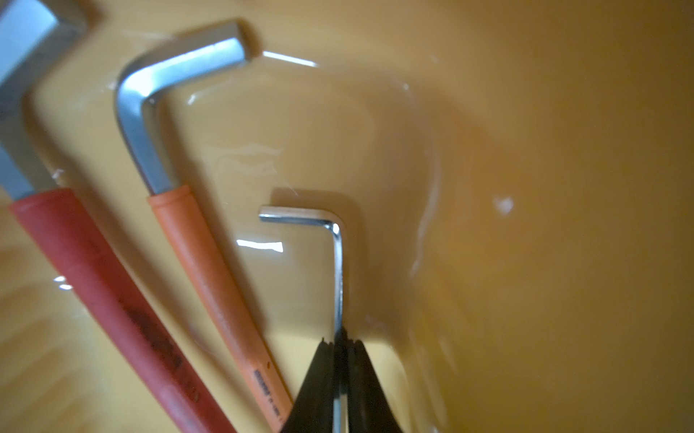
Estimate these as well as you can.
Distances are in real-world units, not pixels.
A straight line from the spot at pixel <94, 336> to the spot at pixel <345, 331> would be 0.108 m long.
The camera sees the spot at pixel <144, 413> at a depth of 0.122 m.
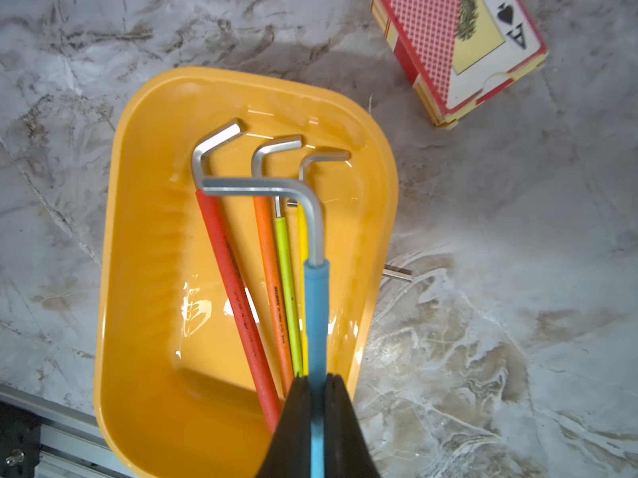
A straight line from the spot at pixel <546, 104> to the spot at pixel <203, 85> would be 0.219 m long.
The camera sees the spot at pixel <559, 44> at a depth of 0.173 m.
